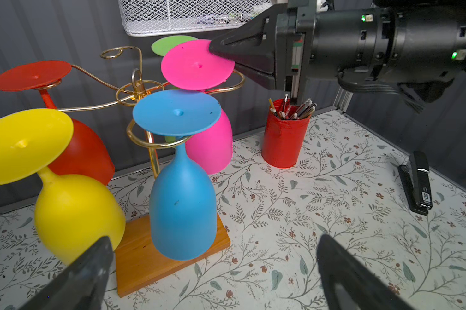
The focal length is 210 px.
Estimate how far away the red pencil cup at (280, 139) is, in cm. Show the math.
Physical size ≈ 9.9 cm
Edge pixels: (264, 137), (302, 144)
Apparent size = √((302 − 264)² + (144 − 137)²) = 39 px
Distance from the camera = focal length × physical size / apparent size = 210 × 9.9 / 39 = 53.3 cm
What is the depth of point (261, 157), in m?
0.630
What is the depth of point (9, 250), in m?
0.424
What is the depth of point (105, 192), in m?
0.247
